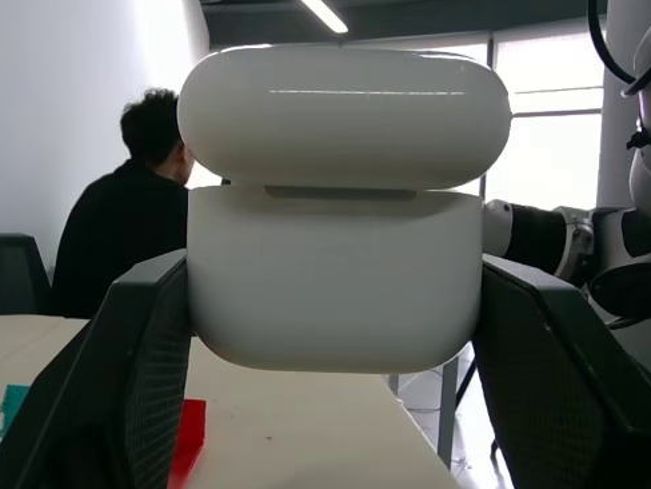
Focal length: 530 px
Distance between the spot at pixel [411, 245] and the spot at pixel [539, 239] please
Give it in centimeters. No need to be exact. Answer in a sentence.
It's about 32 centimeters.
how far away is the spot at pixel [99, 464] from the camera in this shot
Give it in centimeters. No need to be exact. Tell me briefly.
Roughly 6 centimeters.
Estimate the distance from the camera to the spot at pixel [246, 178]. Give it in centimeters. No need to be exact. Tell me briefly.
Somewhere near 8 centimeters.
Between the spot at pixel [99, 464] and the spot at pixel [396, 167], what's the distance, in centimeters? No need to be exact. Tell me briefly.
Just about 5 centimeters.
Please tell me whether the spot at pixel [539, 239] or the spot at pixel [396, 167] is farther from the camera. Tell me briefly.
Probably the spot at pixel [539, 239].
Tell me how far into the scene the spot at pixel [338, 50] sits, measured from the camera. Give it in centimeters. No need to be exact. Answer in a sentence.
It's 8 centimeters away.
Need depth of the spot at pixel [230, 181] from the camera. Give it in centimeters. No need to be exact. Tell me briefly.
Maybe 8 centimeters.
